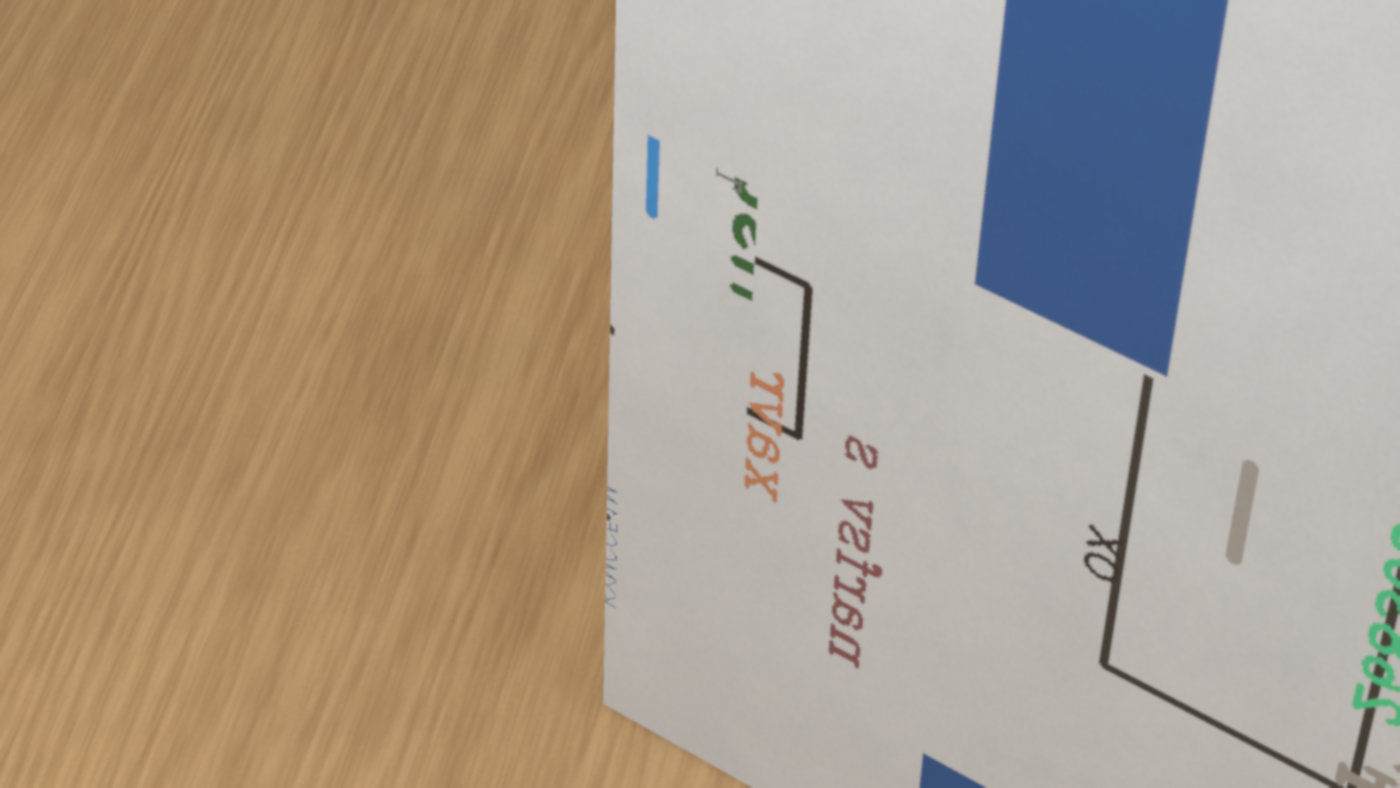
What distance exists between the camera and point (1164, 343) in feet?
1.53

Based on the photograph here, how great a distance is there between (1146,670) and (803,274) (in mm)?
72

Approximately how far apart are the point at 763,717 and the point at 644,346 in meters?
0.07

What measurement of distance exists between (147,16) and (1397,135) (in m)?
0.35

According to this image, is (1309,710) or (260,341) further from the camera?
(260,341)

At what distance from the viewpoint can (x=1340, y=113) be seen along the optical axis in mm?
428

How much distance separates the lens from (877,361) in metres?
0.50

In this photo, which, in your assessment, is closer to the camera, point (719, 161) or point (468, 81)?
point (719, 161)

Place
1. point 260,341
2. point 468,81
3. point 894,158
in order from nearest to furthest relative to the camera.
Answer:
1. point 894,158
2. point 260,341
3. point 468,81

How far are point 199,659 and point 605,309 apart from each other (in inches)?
4.27

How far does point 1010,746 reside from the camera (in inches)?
21.00

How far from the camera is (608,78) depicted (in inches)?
27.92

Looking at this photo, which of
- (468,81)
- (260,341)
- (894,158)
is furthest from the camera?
(468,81)

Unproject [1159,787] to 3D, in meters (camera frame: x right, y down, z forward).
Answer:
(0.065, 0.056, 0.518)

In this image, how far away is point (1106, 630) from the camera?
50.6cm

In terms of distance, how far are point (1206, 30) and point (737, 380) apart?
0.11m

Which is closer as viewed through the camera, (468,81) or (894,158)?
(894,158)

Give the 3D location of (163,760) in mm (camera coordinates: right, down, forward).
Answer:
(-85, 58, 580)

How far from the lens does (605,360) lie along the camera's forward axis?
651 millimetres

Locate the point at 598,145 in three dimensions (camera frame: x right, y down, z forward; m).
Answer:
(-0.019, -0.047, 0.694)

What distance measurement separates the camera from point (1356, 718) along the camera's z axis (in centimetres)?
48.5

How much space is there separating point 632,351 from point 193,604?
110 millimetres

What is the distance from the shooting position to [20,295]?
2.161 ft
